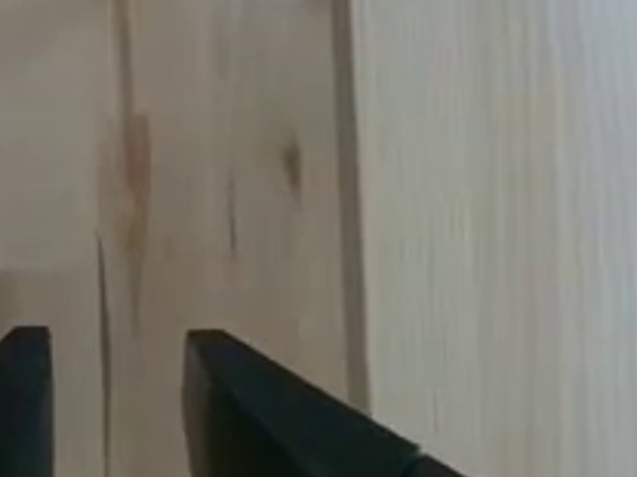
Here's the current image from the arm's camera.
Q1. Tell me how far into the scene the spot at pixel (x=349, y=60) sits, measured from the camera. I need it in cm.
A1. 28.3 cm or so.

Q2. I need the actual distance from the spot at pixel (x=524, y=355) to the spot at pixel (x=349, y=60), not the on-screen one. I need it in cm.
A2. I get 9.1 cm.

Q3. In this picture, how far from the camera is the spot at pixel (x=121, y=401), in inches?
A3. 15.4 in or so.

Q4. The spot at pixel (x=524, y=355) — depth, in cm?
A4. Estimated at 28.9 cm.

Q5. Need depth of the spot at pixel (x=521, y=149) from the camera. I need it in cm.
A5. Looks like 29.7 cm.

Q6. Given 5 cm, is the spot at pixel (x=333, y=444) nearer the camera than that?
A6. no

